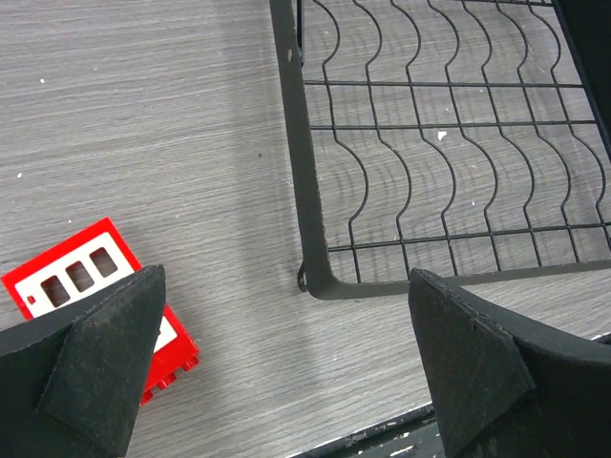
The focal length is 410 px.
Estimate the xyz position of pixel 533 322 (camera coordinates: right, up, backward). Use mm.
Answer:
(53, -22, -97)

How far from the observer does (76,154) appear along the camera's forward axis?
0.897 feet

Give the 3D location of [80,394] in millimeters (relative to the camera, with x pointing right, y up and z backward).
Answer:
(-50, -37, -89)

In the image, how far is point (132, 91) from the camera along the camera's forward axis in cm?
29.6

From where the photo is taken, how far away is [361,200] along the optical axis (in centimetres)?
31.3

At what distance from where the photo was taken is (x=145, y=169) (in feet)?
0.923

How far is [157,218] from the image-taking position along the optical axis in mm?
274

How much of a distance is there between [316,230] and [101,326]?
14.5 cm

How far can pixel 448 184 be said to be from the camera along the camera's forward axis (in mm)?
334

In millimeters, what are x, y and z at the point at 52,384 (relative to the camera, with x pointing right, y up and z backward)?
(-50, -31, -79)

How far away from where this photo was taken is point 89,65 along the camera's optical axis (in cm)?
29.4

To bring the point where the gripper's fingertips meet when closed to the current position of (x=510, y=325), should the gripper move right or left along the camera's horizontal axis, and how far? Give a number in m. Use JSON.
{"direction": "right", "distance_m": 0.053}

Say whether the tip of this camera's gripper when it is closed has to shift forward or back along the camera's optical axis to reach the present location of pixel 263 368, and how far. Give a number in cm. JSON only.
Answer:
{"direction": "forward", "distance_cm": 11.3}

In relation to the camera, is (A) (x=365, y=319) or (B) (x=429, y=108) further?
(B) (x=429, y=108)

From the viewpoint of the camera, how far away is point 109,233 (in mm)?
233

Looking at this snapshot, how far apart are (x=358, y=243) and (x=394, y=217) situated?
3.8 centimetres

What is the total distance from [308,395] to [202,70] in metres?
0.249

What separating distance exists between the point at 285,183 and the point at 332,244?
0.056 m

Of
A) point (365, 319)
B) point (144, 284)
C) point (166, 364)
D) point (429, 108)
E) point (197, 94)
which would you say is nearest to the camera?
point (144, 284)

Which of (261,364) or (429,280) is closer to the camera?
(429,280)

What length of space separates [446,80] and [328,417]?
0.275 metres

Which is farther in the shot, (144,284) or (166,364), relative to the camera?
(166,364)

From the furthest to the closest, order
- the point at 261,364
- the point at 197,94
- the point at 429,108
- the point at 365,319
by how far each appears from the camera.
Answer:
1. the point at 429,108
2. the point at 197,94
3. the point at 365,319
4. the point at 261,364

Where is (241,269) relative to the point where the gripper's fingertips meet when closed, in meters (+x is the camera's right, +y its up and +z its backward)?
(-0.036, -0.009, -0.128)

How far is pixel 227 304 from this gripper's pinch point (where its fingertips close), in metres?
0.130

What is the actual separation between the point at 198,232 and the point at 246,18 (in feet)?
0.618

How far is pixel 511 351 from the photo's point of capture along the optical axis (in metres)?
0.082
